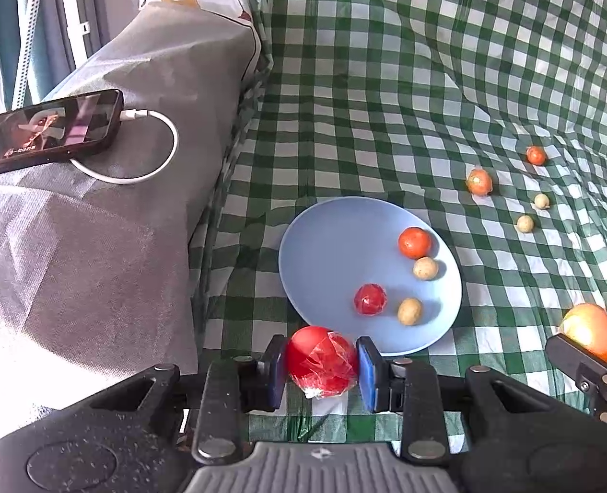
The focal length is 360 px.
need distance the red plastic-wrapped fruit at x=321, y=360 to the phone at x=42, y=132
Roughly is fine.

About 10 inches apart.

What's the depth of the point at x=58, y=321 in this frame? Roughly is fine.

It's about 7 inches away.

The point at x=444, y=213 is how far from the light blue plate at x=330, y=245? Roughly is fine.

Approximately 7 inches.

Give me the depth of the grey covered bolster at x=95, y=226. Roughly is fine.

8 inches from the camera.

In three-dimensional space, how far apart are the grey covered bolster at x=95, y=226 and the point at x=332, y=148? Roughly is fine.

It comes to 15 inches.

